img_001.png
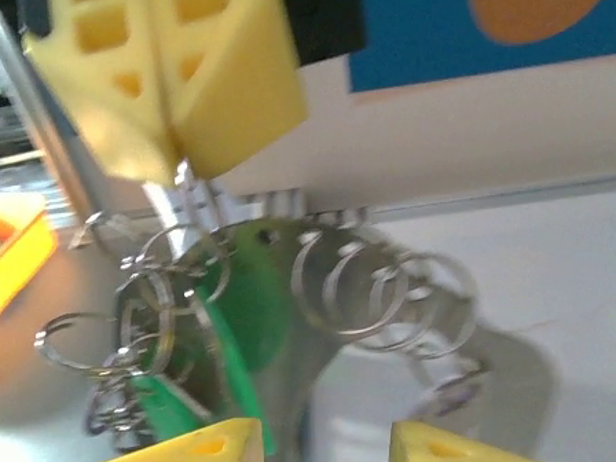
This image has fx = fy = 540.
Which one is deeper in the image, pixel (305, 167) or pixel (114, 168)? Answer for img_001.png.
It would be pixel (305, 167).

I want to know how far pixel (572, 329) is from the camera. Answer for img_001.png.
Roughly 486 millimetres.

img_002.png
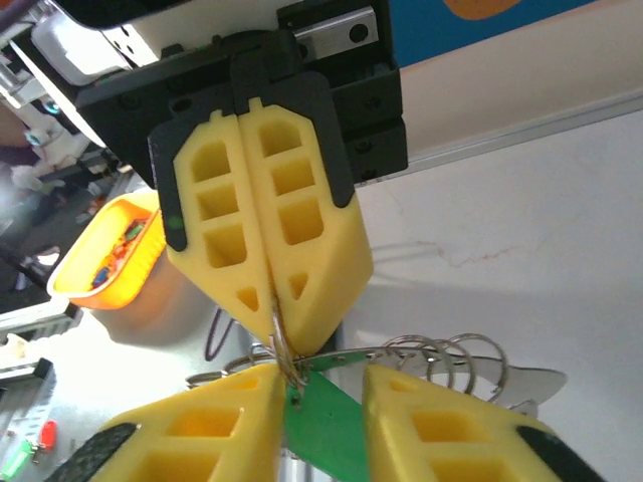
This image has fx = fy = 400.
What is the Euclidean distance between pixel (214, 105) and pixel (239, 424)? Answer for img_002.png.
Roughly 86 millimetres in a straight line.

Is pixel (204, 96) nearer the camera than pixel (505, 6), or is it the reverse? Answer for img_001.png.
That's pixel (204, 96).

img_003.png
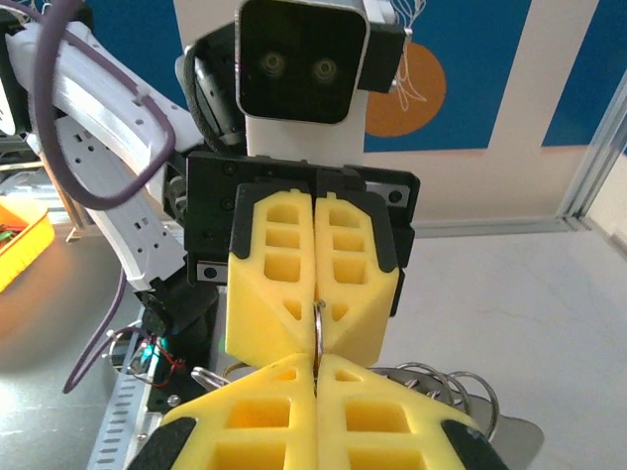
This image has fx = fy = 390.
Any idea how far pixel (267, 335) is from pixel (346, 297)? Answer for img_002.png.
Around 23 millimetres.

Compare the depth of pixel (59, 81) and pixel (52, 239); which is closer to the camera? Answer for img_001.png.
It looks like pixel (59, 81) is nearer.

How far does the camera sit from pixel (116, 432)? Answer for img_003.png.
The depth is 451 millimetres.

